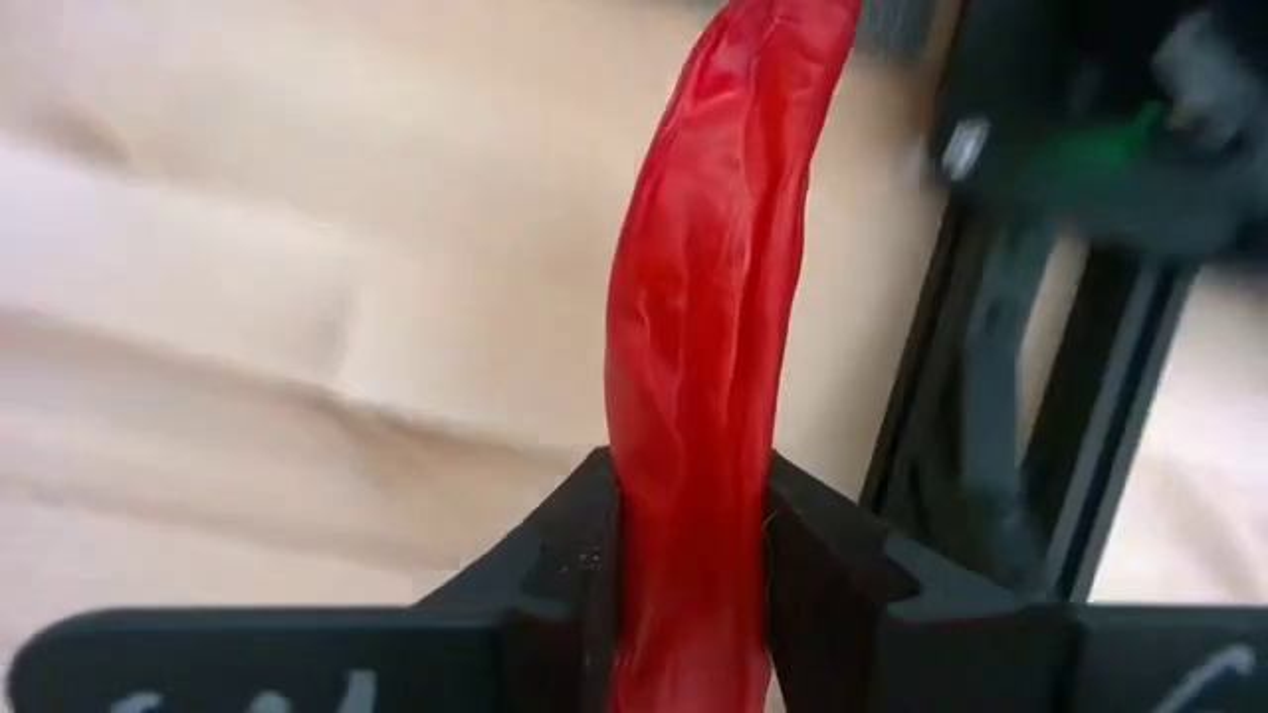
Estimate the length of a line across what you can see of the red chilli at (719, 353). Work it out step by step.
Actual size ≈ 2.4 cm
Endpoints: (607, 338), (780, 362)
Size in pixels = √((780 - 607)² + (362 - 338)²) = 175 px
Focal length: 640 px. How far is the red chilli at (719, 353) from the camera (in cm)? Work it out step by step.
Distance from the camera = focal length × actual size / size in pixels = 640 × 2.4 / 175 = 8.8 cm
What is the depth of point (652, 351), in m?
0.086
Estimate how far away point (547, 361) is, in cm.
18.7
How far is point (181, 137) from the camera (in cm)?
16.5
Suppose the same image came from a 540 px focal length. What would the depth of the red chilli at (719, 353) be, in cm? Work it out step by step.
Distance from the camera = focal length × actual size / size in pixels = 540 × 2.4 / 175 = 7.4 cm
